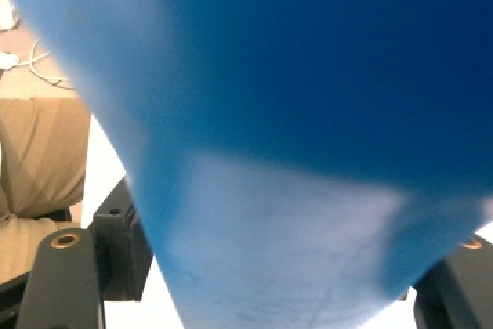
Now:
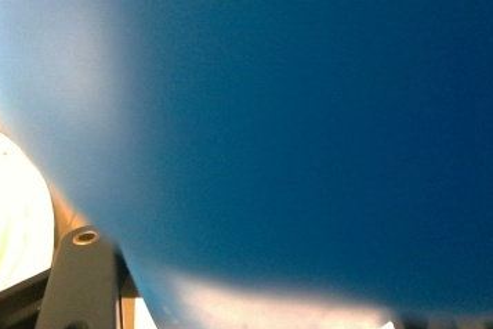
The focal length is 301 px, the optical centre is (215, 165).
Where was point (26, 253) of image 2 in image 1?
out of view
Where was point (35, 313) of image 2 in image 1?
on the gripper
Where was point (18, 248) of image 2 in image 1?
out of view
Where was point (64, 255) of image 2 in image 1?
on the gripper
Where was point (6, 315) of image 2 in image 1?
on the gripper
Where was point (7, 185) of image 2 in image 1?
out of view
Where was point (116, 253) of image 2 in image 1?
on the gripper
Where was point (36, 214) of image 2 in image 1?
out of view
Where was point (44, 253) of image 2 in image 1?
out of view
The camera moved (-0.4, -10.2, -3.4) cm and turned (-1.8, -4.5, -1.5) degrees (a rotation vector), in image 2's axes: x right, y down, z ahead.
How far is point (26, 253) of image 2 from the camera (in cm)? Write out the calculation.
Match in image 1: out of view, so can't triangulate
Estimated depth: about 34.3 cm
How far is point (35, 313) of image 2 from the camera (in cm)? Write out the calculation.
Match in image 1: it moves with the camera, so can't triangulate
Estimated depth: about 6.8 cm
